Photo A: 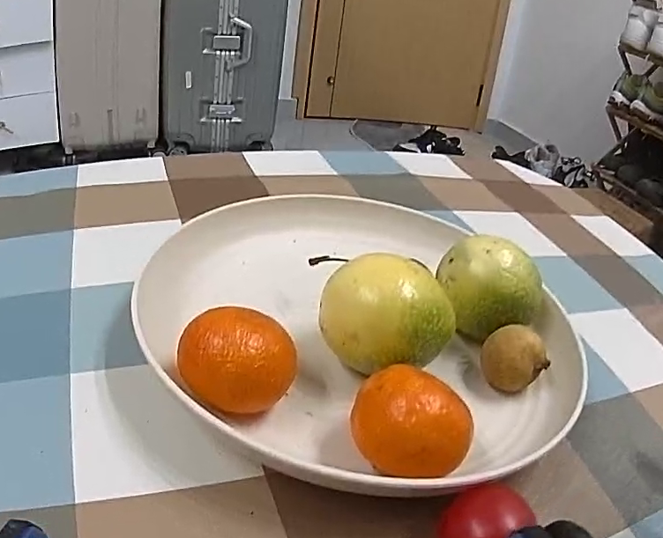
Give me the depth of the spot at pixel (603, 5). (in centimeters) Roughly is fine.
174

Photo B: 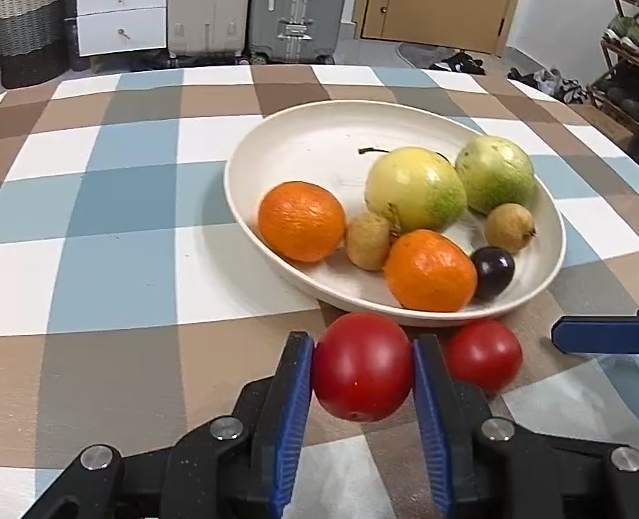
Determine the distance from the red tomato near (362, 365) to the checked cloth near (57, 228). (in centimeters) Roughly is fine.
20

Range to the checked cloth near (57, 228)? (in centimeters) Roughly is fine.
22

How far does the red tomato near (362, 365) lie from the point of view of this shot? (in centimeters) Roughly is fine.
11

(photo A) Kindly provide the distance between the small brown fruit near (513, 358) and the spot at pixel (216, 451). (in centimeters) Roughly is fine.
13

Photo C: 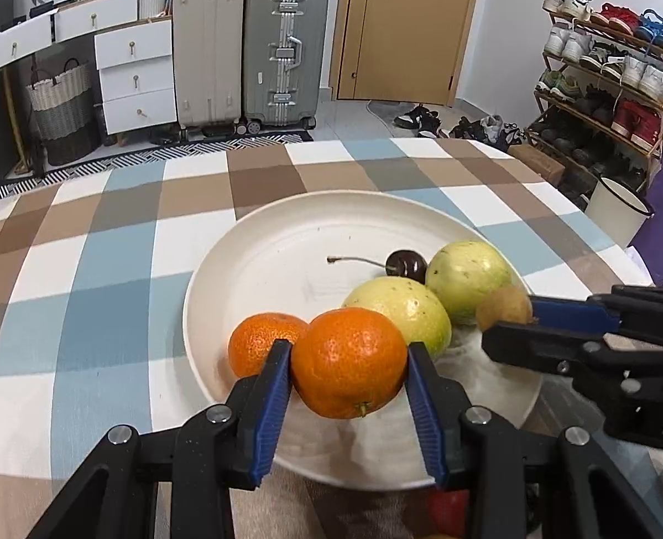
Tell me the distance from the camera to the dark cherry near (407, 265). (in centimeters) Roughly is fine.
20

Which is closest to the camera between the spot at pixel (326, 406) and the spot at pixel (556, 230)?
spot at pixel (326, 406)

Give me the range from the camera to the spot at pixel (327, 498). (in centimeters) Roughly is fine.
12

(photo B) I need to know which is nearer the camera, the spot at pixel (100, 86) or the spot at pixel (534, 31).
spot at pixel (100, 86)

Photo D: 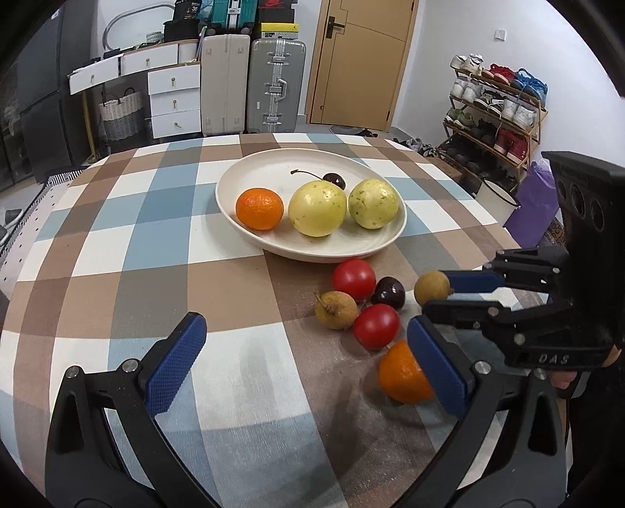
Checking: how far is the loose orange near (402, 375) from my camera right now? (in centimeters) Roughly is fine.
11

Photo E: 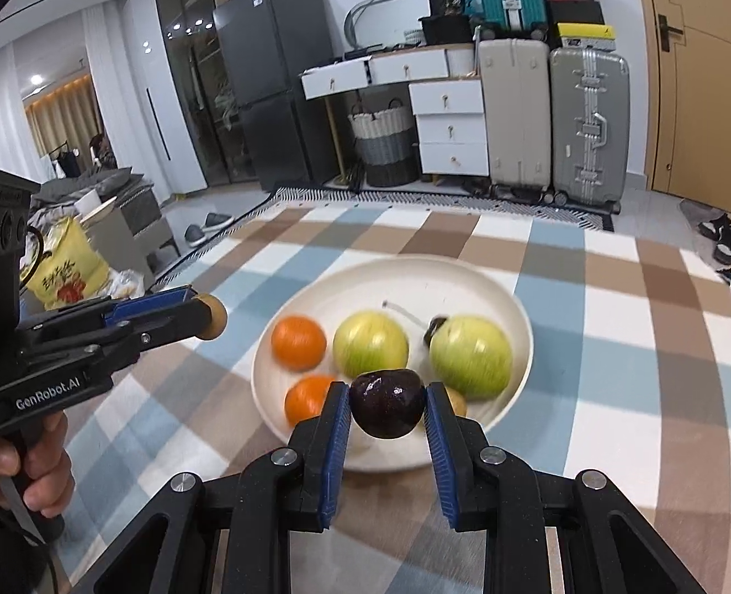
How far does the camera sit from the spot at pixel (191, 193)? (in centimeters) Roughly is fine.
307

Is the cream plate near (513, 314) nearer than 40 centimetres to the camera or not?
Yes

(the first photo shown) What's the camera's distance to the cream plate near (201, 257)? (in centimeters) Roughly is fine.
26

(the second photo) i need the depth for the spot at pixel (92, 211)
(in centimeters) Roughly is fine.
23

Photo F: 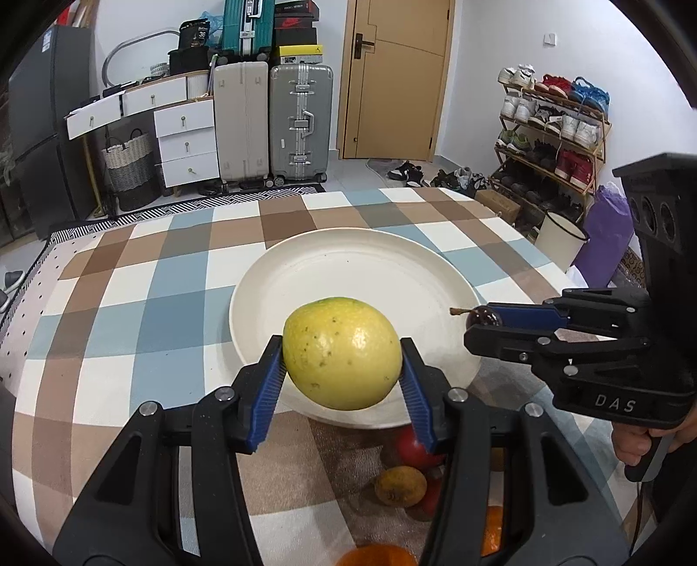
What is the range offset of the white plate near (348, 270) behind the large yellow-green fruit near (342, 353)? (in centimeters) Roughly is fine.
17

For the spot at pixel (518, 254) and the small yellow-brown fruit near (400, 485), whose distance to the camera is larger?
spot at pixel (518, 254)

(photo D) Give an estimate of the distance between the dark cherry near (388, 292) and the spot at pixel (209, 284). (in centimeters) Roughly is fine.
13

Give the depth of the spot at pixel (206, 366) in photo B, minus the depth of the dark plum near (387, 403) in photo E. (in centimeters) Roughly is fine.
6

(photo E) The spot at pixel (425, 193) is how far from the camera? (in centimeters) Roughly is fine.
166

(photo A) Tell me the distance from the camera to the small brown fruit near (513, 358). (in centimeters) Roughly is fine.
22

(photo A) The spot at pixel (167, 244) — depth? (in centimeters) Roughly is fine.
25

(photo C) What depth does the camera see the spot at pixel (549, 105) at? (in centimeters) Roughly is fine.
134

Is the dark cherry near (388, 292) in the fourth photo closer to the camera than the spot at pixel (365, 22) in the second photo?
Yes

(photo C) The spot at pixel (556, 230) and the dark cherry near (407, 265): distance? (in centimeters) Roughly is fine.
21

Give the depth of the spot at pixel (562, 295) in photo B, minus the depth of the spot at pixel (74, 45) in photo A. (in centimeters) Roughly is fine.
-107

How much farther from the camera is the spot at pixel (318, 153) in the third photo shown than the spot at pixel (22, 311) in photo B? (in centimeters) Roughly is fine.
17

